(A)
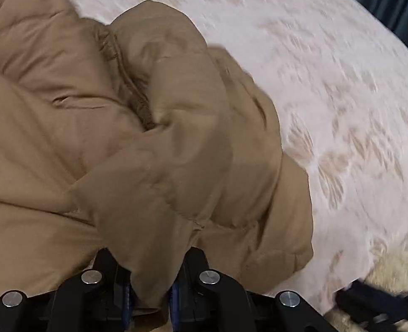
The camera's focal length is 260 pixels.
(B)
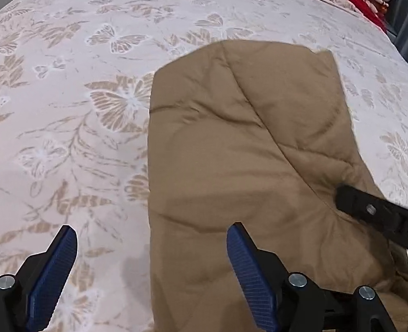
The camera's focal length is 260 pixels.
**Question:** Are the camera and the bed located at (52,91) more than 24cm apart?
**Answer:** yep

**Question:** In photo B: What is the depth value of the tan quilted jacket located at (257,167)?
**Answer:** 18.6cm

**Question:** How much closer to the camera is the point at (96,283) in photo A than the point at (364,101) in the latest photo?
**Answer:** 49.3cm

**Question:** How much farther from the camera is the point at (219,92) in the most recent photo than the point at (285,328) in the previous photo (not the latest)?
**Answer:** 14.8cm

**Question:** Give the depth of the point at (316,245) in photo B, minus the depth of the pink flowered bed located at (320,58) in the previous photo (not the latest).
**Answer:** -27.6cm

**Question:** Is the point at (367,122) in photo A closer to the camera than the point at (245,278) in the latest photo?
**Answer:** nope

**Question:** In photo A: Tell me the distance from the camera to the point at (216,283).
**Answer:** 7.5cm

